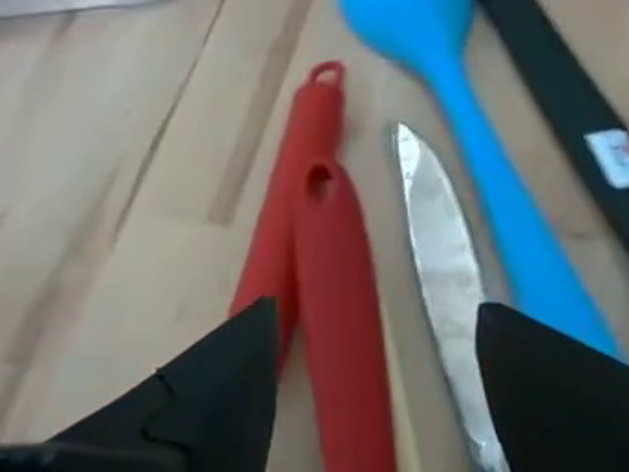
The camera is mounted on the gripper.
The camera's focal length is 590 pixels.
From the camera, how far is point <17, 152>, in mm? 261 millimeters.
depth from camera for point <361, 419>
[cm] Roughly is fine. Looks like 15 centimeters.
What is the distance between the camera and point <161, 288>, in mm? Point <161, 288> sits about 213 millimeters away.
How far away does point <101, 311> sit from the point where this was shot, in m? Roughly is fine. Roughly 0.21 meters from the viewpoint.
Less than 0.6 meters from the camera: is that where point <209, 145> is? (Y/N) Y
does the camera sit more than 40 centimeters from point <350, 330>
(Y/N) N
